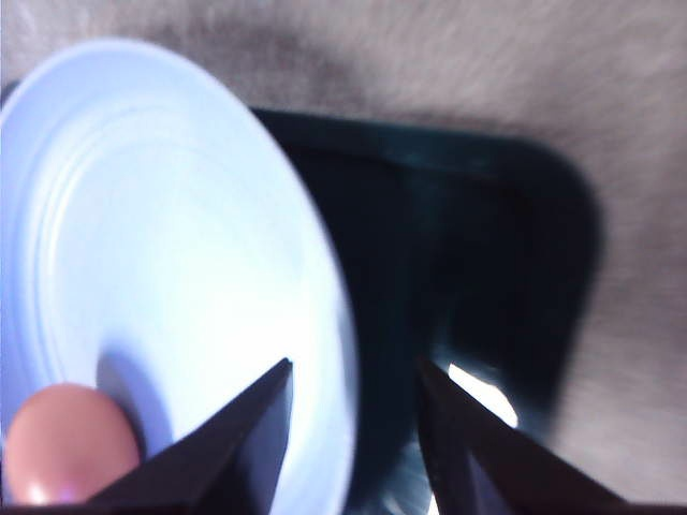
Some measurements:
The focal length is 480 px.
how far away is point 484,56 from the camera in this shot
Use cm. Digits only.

12.1

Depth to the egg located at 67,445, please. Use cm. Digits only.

18.7

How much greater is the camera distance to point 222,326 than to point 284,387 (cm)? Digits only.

6.5

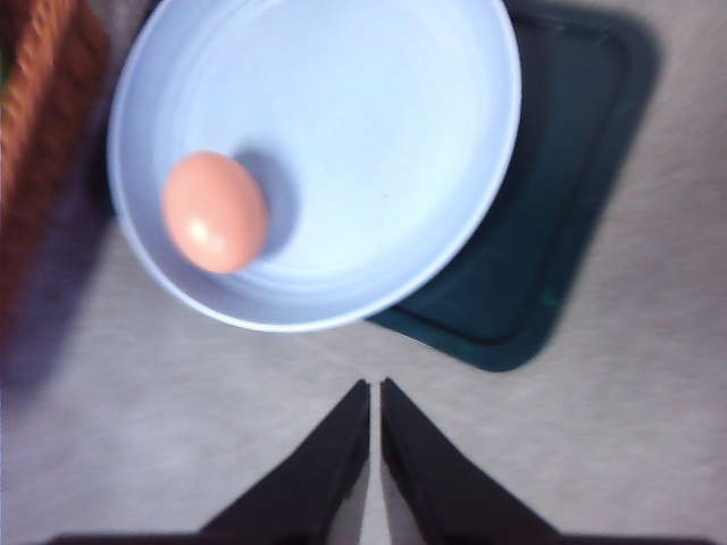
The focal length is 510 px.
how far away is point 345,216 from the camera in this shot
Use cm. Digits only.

24.7

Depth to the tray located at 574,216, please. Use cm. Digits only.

21.9

